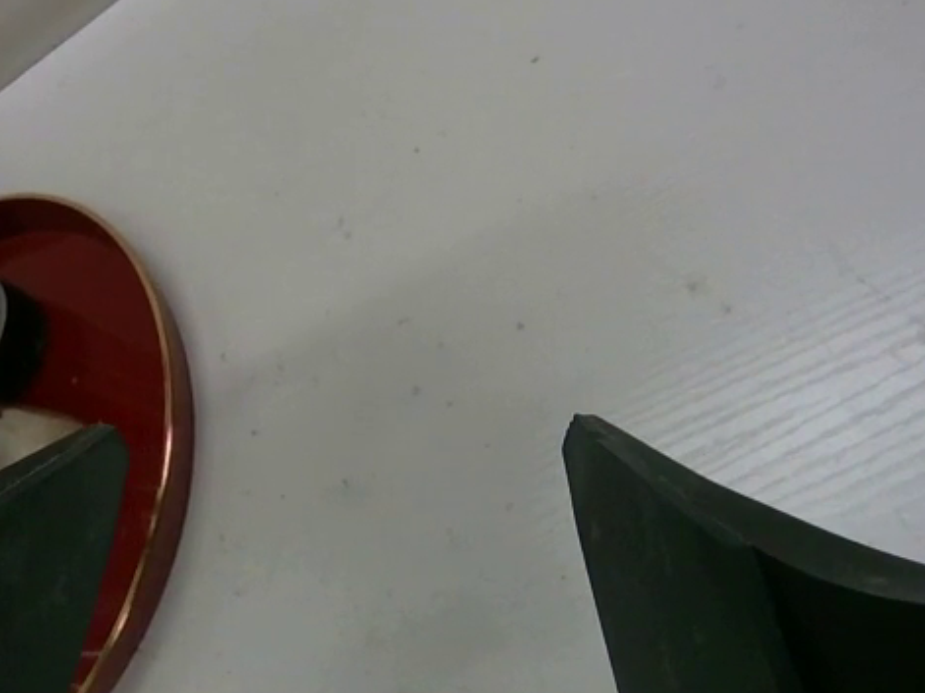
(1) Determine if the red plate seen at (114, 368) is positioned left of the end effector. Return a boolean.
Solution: True
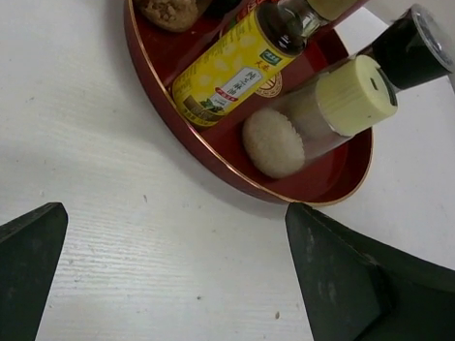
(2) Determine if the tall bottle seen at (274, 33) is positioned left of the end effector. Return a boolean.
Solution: False
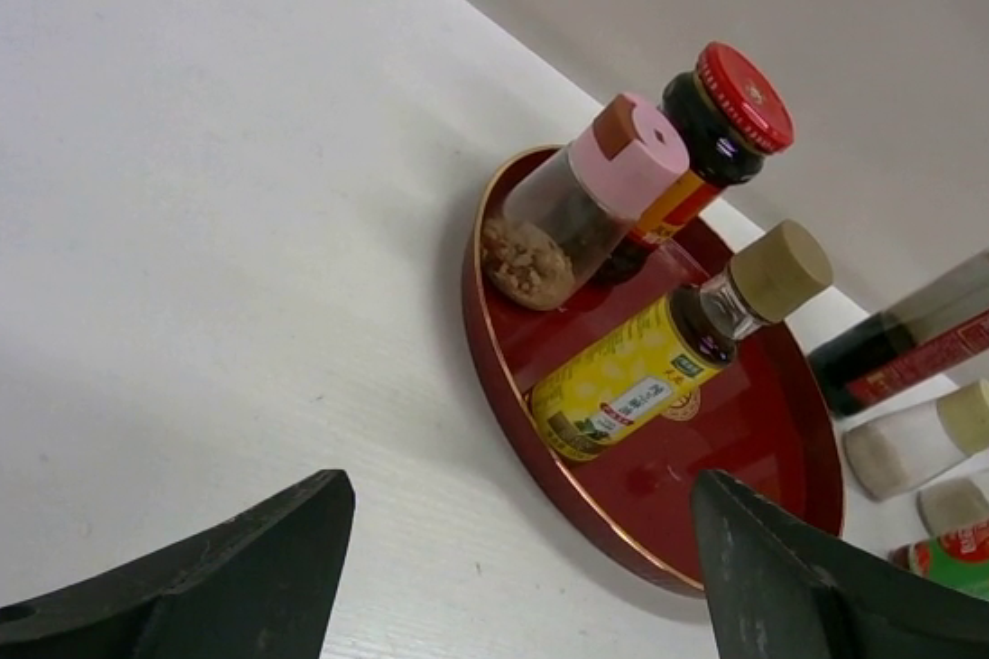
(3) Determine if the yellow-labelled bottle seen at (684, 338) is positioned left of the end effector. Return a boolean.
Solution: False
